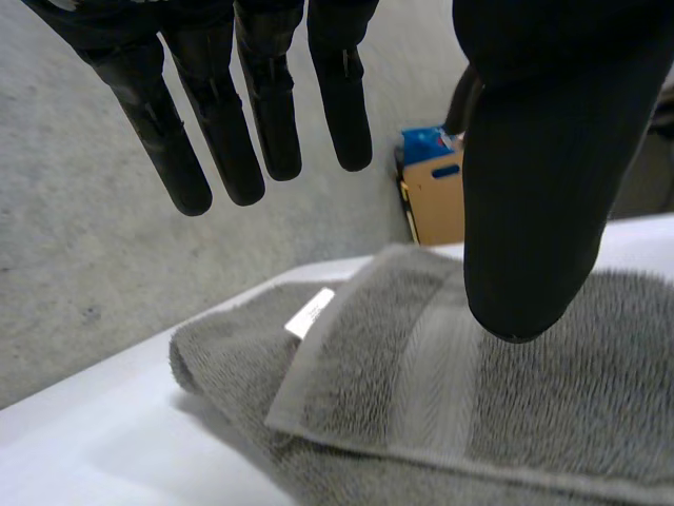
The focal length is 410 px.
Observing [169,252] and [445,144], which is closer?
[169,252]

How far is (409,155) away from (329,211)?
429 mm

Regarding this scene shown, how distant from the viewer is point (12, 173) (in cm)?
55.6

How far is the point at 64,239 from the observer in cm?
59.5

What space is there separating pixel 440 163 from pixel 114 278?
3.209 ft

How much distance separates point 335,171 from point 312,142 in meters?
0.103

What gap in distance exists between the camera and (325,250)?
1.041 meters

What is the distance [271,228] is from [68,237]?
0.397m

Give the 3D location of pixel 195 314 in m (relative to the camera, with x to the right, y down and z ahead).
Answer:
(-0.257, 0.105, 0.743)

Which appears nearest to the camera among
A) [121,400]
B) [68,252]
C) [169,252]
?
[121,400]

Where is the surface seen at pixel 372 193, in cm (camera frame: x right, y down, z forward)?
(10.2, -18.7, 123.0)

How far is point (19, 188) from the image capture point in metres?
0.560

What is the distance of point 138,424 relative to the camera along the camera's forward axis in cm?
42.2

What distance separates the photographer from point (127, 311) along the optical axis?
2.144 feet

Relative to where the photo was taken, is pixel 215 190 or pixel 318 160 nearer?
pixel 215 190

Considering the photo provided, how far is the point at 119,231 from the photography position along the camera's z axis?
2.156 feet

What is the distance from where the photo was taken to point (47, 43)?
0.607m

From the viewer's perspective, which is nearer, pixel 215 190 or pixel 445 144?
pixel 215 190

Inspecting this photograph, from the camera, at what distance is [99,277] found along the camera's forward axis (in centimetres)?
62.6

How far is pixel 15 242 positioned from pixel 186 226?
0.849 feet

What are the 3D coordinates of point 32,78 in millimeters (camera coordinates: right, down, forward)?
(-438, -255, 587)

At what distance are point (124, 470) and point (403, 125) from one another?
1.297 m

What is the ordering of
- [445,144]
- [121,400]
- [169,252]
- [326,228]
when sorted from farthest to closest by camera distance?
[445,144], [326,228], [169,252], [121,400]
